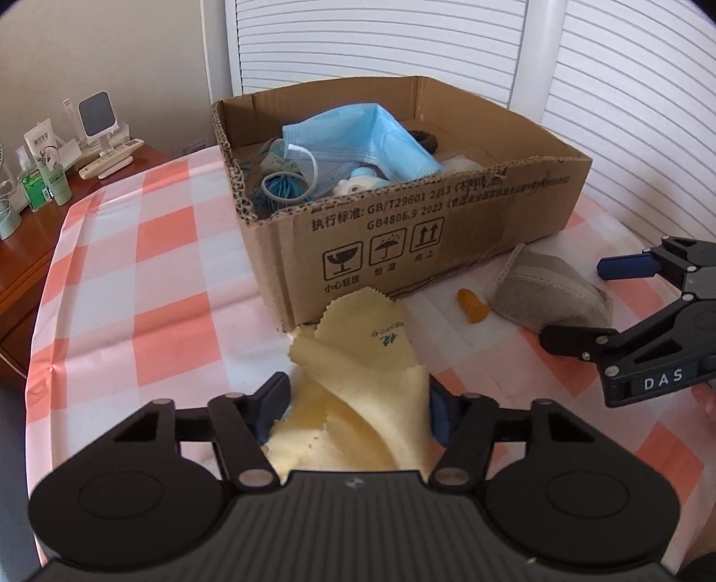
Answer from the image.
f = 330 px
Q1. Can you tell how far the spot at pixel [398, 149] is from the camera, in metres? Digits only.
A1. 0.236

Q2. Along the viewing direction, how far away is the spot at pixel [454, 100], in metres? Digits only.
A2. 0.311

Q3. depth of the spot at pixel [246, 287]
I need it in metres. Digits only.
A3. 0.207

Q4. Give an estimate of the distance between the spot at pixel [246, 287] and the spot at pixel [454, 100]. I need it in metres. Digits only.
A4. 0.300

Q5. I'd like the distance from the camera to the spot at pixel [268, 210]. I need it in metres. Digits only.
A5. 0.220

